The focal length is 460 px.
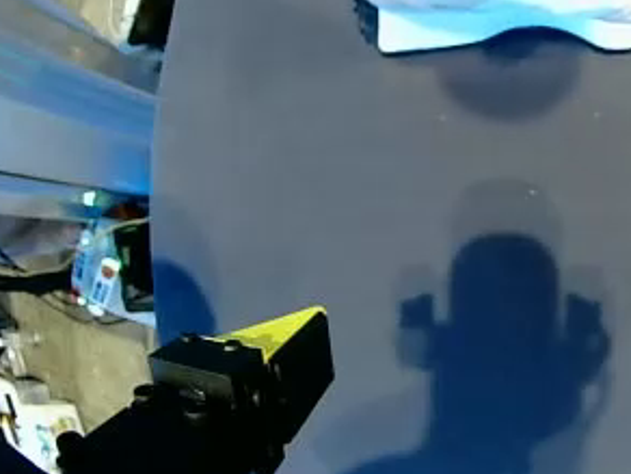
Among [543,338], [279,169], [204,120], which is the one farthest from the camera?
[204,120]

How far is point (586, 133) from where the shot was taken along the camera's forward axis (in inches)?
9.51

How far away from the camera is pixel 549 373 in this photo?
25.8 centimetres

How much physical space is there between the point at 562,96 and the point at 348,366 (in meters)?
0.24

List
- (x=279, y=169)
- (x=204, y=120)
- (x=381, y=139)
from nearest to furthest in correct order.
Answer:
(x=381, y=139)
(x=279, y=169)
(x=204, y=120)

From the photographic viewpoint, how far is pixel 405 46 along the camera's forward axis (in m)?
0.29

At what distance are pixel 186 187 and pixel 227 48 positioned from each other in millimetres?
116

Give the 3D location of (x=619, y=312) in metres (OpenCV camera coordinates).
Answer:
(0.183, 0.056, 0.238)

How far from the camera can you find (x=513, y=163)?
263 millimetres

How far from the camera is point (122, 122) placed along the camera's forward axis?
68.4 centimetres

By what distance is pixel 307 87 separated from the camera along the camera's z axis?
1.057ft

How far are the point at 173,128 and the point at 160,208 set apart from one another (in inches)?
2.64

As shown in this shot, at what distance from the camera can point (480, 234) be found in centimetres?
27.3

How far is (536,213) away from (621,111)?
8.8 centimetres

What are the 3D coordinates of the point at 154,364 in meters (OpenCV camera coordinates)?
(-0.036, 0.027, 0.090)

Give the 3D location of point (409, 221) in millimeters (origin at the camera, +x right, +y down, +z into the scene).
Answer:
(61, -10, 293)

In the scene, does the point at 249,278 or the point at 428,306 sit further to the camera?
the point at 249,278

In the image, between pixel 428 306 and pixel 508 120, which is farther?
pixel 428 306

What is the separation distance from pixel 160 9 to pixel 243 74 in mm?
760

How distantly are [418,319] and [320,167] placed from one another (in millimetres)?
122

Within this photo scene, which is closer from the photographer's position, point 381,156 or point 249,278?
point 381,156

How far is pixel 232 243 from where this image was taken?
0.35 metres

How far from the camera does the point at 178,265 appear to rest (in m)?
0.38
